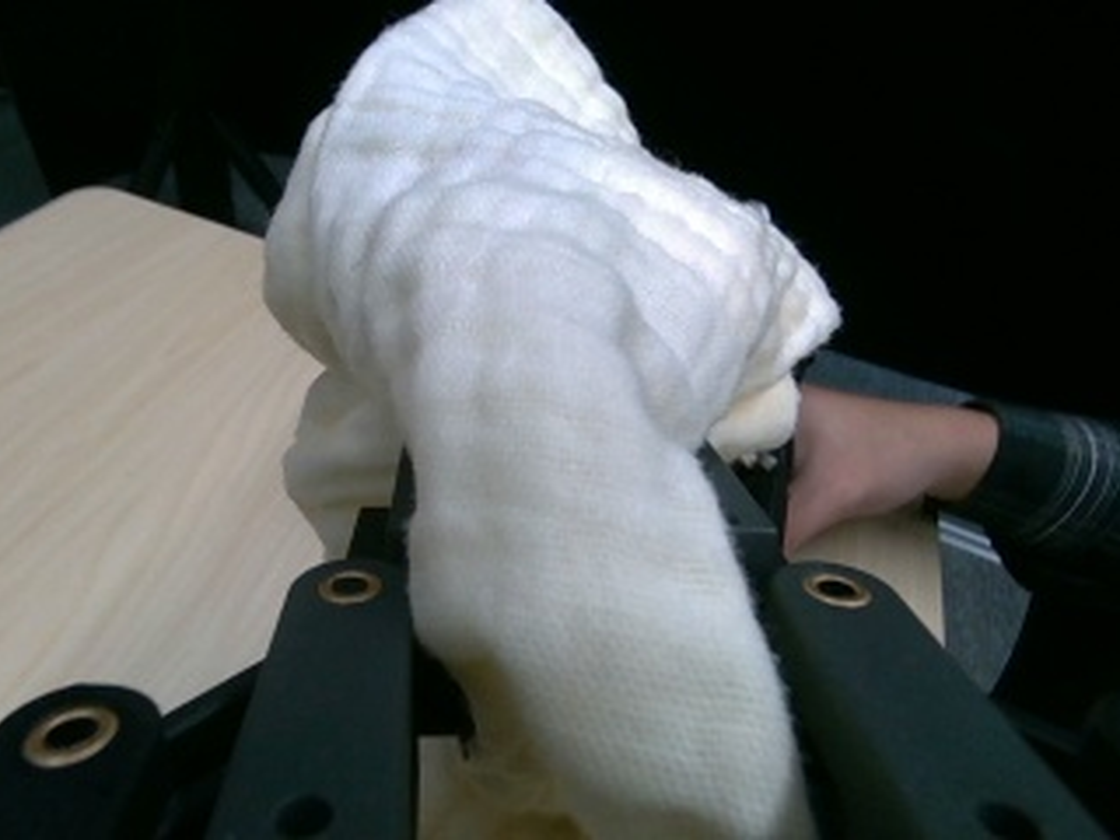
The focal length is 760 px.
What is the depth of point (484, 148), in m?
0.10
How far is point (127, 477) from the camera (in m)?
0.37
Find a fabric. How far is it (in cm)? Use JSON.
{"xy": [1093, 498], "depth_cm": 33.2}
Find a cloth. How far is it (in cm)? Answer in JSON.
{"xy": [558, 313], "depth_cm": 8.0}
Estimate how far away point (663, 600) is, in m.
0.07
